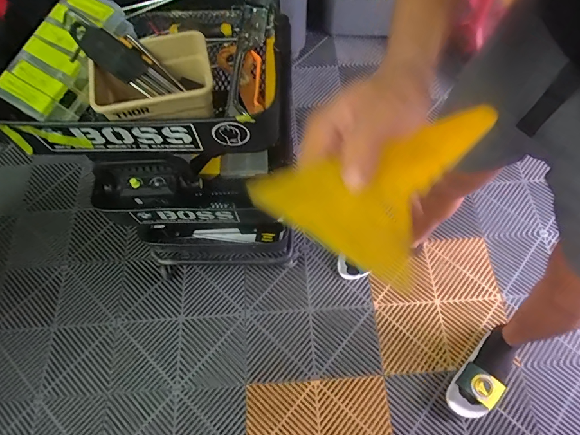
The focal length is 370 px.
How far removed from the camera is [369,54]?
1520 mm

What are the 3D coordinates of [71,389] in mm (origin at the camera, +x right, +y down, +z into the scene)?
(-620, 488, 1037)

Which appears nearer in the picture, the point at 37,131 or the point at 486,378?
the point at 37,131

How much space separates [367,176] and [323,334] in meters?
0.940

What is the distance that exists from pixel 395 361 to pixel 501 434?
1.053 ft

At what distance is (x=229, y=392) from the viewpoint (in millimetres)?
1032

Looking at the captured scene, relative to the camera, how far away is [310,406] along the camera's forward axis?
3.353 ft

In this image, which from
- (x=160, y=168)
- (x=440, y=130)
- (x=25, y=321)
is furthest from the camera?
(x=25, y=321)

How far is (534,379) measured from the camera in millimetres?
1049

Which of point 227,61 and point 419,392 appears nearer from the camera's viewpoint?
point 227,61

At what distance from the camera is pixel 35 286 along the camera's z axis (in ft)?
3.825

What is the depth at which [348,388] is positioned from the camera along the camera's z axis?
1.047m

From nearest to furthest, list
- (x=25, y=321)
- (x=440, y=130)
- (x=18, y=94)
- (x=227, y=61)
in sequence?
(x=440, y=130) → (x=18, y=94) → (x=227, y=61) → (x=25, y=321)

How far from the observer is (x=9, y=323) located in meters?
1.121

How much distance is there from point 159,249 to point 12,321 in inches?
20.91

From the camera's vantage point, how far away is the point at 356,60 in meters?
1.499

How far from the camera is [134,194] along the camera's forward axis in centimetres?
72.5

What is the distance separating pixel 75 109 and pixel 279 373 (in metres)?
0.848

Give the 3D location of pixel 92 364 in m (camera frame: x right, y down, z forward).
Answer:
(-0.582, 0.432, 1.074)

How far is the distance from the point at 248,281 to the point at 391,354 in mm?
483

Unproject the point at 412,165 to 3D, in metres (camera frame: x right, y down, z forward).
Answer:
(0.085, -0.037, 0.254)

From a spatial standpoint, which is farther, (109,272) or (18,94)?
(109,272)

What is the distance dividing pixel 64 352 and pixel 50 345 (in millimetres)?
50
